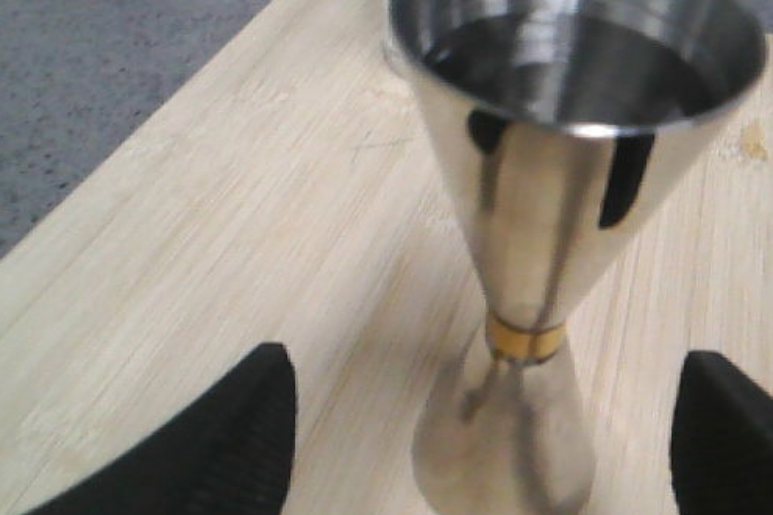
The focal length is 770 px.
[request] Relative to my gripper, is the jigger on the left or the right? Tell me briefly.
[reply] Right, as far as I can tell.
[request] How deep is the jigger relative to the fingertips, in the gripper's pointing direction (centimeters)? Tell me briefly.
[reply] 1.9 centimeters ahead.
